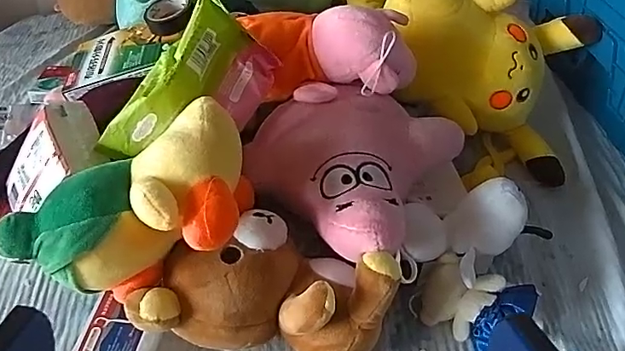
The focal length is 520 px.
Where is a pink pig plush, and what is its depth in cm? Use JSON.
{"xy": [339, 152], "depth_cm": 42.1}
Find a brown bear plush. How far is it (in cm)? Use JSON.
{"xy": [230, 299], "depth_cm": 35.9}
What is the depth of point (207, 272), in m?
0.370
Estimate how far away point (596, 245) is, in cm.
47.6
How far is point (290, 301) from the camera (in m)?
0.357
